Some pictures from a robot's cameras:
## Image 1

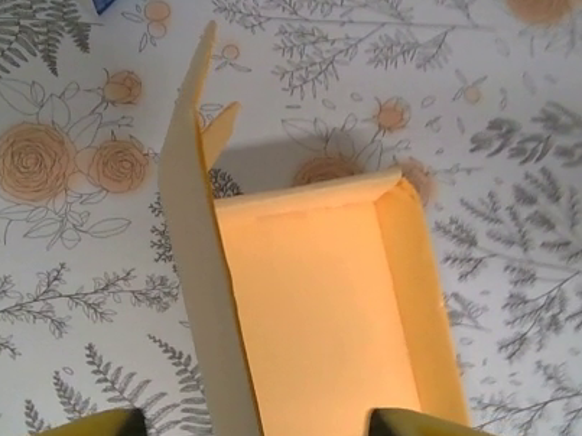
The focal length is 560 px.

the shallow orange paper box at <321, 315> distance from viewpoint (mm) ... 281
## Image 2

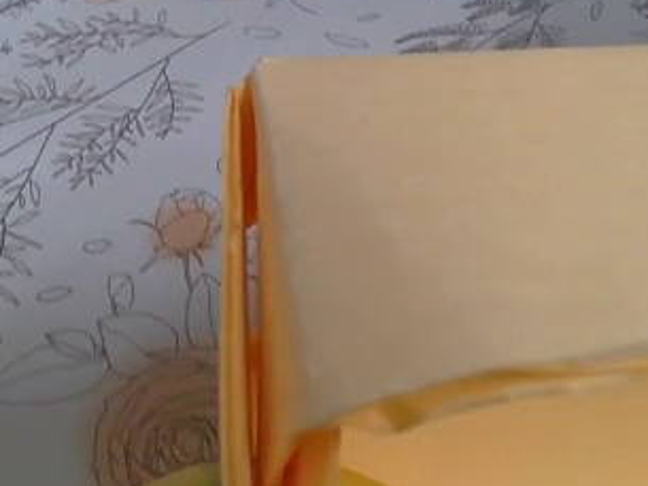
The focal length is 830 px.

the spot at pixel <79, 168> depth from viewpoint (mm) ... 202
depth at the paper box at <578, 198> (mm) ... 62
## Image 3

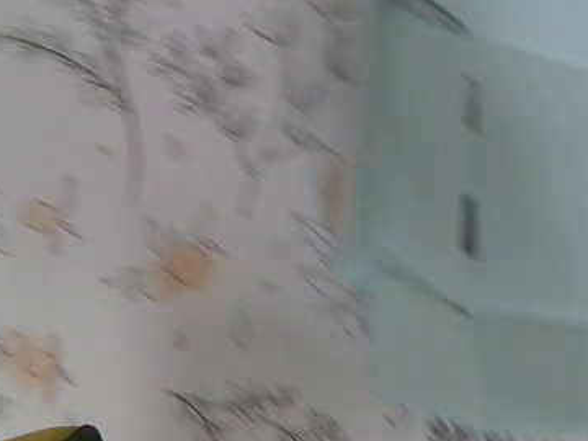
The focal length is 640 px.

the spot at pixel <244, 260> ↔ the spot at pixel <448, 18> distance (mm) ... 115
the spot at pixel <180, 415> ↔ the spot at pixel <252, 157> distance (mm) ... 78
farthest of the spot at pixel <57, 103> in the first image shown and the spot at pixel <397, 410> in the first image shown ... spot at pixel <57, 103> in the first image shown
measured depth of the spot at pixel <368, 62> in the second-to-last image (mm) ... 73
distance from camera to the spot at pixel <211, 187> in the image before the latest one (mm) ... 201
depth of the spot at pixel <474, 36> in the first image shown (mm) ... 319
